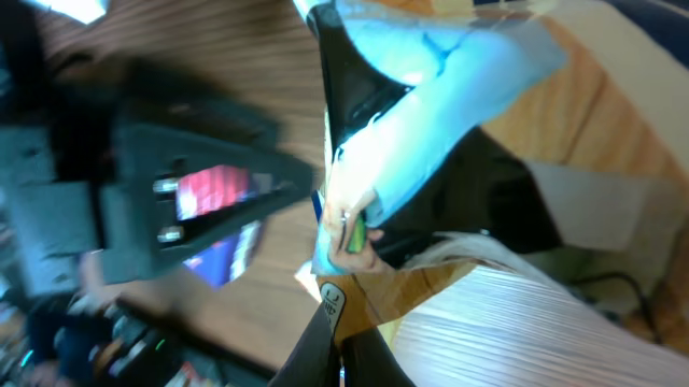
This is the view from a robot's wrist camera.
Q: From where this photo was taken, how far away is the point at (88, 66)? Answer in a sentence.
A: The estimated depth of the point at (88, 66) from the camera is 12.8 centimeters.
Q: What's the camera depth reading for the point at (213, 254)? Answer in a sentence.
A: Relative to the camera, the point at (213, 254) sits at a depth of 28.3 centimeters.
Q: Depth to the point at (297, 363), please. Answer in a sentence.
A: The distance from the camera to the point at (297, 363) is 6.2 centimeters.
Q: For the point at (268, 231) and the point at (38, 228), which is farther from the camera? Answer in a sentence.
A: As for the point at (268, 231) and the point at (38, 228), the farther away is the point at (268, 231).
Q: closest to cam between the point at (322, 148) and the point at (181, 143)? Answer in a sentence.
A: When the point at (322, 148) and the point at (181, 143) are compared by distance to the camera, the closer is the point at (181, 143).
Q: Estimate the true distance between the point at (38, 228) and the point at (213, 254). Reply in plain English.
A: Straight-line distance, the point at (38, 228) to the point at (213, 254): 18.2 centimeters.
